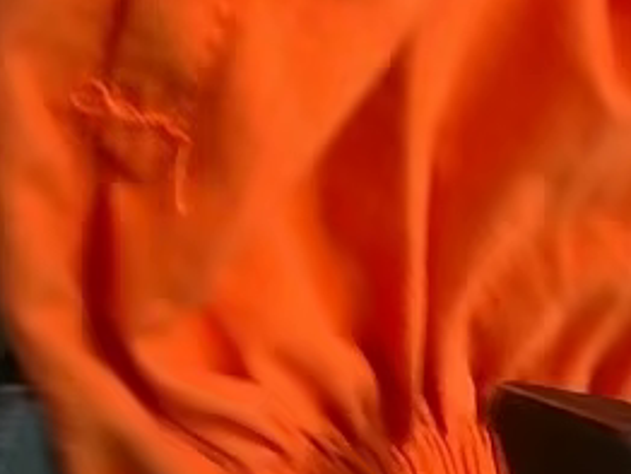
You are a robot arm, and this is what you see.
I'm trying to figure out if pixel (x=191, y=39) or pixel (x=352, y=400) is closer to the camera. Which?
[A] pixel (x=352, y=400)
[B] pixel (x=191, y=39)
B

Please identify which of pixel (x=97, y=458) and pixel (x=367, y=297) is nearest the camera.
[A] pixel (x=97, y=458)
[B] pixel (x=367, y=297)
A

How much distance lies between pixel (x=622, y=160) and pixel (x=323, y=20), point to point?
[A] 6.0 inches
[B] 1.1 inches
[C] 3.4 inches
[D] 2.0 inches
D

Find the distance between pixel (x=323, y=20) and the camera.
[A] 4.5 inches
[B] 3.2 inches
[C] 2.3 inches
B

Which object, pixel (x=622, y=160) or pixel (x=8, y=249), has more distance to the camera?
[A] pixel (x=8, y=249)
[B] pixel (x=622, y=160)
B

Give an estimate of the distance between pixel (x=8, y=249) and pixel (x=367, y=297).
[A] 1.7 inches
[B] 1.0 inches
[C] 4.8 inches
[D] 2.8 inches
A

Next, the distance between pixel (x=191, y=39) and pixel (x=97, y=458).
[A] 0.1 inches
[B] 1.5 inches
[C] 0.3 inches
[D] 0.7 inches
B

